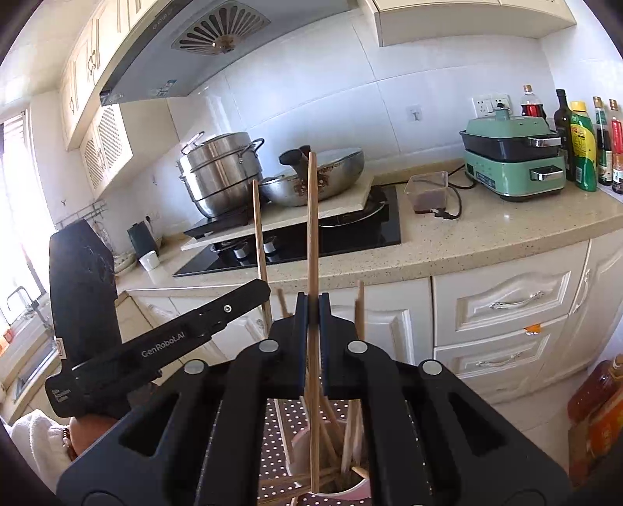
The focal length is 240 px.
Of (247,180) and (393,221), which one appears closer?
(393,221)

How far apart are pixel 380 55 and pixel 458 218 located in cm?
66.2

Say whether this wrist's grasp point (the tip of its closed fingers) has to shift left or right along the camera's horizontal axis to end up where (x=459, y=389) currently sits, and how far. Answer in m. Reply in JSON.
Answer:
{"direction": "right", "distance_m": 0.043}

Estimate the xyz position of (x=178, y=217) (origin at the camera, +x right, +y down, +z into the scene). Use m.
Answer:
(-0.840, -0.144, 1.337)

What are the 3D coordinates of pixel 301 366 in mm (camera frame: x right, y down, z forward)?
(-4, 41, 70)

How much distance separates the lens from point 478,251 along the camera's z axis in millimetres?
334

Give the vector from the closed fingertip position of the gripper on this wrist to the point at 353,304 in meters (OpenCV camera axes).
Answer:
(0.081, 0.093, 0.341)

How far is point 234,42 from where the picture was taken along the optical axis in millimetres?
604

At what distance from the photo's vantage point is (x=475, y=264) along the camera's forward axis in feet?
1.130

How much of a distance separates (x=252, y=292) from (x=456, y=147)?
0.895 meters

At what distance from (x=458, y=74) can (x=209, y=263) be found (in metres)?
1.109

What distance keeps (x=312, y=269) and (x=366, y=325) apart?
1.369 feet

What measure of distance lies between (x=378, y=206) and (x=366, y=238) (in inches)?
6.88

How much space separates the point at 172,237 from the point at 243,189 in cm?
103.4

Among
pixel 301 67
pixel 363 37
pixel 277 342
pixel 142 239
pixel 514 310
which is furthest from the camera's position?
pixel 142 239

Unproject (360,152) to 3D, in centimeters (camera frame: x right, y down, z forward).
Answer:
(12.6, -23.2, 59.6)

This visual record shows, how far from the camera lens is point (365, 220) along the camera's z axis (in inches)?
23.63

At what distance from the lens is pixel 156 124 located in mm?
928

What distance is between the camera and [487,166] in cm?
44.8

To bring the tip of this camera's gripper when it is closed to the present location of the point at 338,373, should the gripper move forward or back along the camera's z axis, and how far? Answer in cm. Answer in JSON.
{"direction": "back", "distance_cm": 6.1}

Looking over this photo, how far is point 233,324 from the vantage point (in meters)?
0.652

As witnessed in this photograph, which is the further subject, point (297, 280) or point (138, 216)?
point (138, 216)

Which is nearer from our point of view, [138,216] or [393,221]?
[393,221]

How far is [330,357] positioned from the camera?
74mm

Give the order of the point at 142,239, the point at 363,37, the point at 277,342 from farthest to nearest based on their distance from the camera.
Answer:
the point at 142,239 → the point at 363,37 → the point at 277,342

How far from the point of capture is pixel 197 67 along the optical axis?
71.2cm

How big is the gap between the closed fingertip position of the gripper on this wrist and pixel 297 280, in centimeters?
34.7
